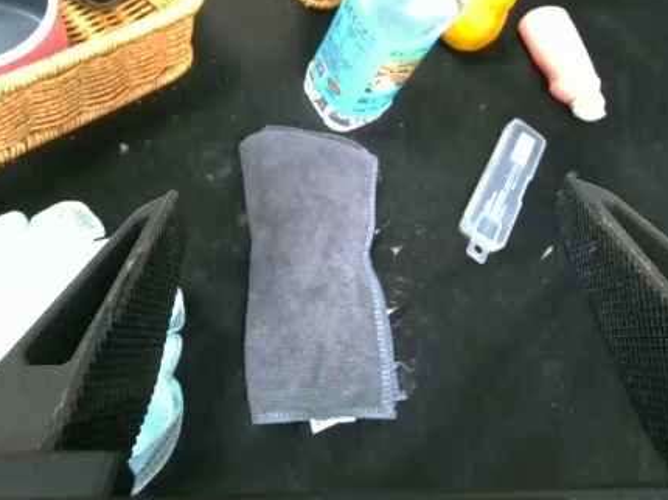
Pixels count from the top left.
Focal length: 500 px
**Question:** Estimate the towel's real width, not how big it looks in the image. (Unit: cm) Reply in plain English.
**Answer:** Probably around 7.9 cm.

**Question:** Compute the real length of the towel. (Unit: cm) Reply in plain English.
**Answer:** 17.5 cm or so.

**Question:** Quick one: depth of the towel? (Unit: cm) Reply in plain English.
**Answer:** Approximately 29.8 cm.

